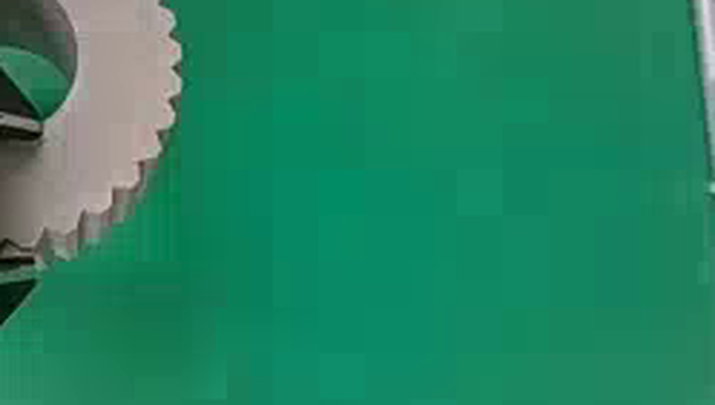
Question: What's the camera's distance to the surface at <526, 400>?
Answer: approximately 38.7 centimeters

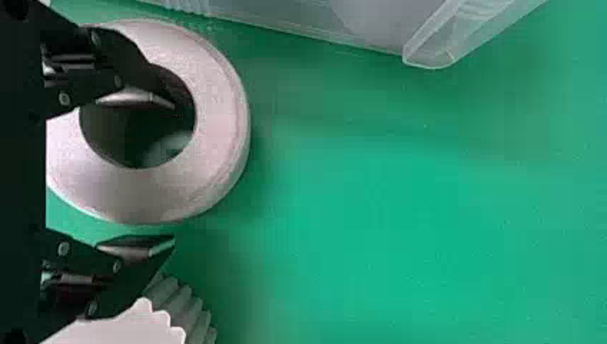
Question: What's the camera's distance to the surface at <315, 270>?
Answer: approximately 19.8 centimeters

